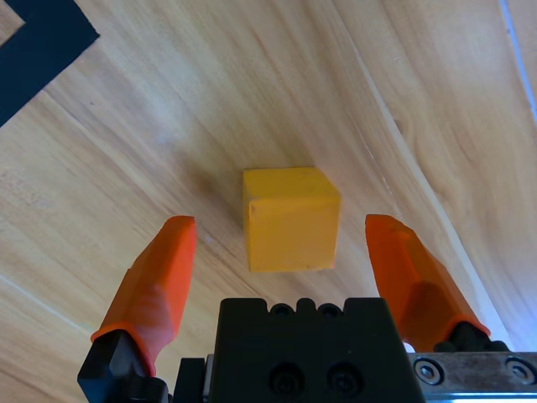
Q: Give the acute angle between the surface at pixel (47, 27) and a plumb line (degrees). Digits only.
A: 89
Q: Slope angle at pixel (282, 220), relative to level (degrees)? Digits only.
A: 1
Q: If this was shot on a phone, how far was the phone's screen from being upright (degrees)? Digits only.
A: 64
